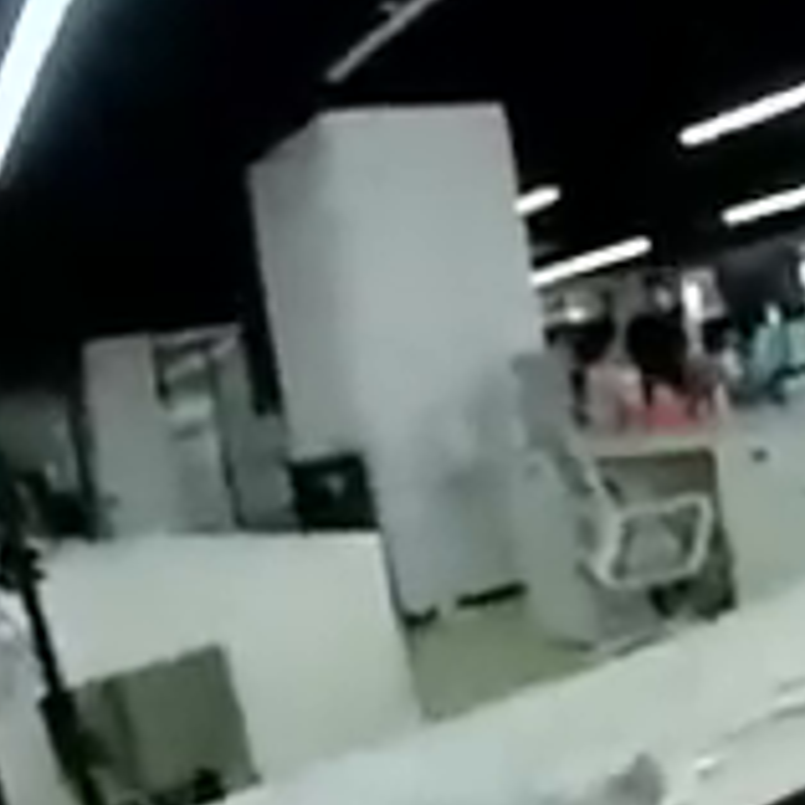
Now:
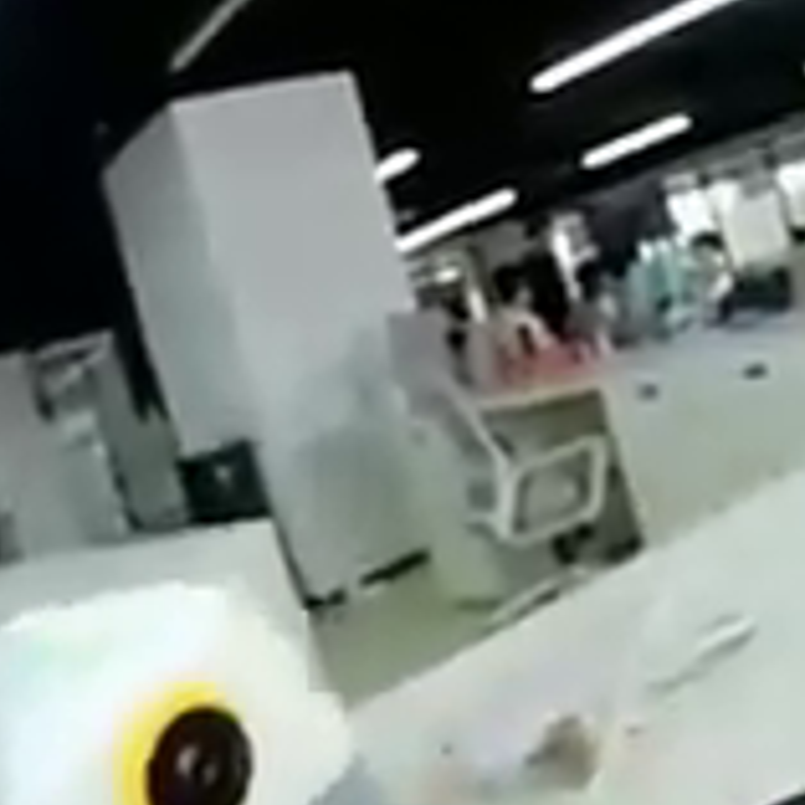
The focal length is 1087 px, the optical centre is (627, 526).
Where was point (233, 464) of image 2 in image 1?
[344, 473]
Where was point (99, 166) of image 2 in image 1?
[246, 167]
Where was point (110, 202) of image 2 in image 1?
[252, 202]
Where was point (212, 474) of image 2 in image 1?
[323, 480]
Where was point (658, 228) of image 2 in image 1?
[788, 292]
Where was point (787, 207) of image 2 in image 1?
out of view
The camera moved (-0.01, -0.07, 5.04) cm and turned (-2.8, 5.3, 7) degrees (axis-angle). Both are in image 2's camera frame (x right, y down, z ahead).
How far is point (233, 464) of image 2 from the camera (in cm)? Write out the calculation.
In image 1: (344, 473)
Lens distortion: too large to triangulate
Depth ≈ 466.5 cm
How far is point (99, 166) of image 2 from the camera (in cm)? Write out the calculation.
In image 1: (246, 167)
Lens distortion: too large to triangulate
Depth ≈ 487.6 cm
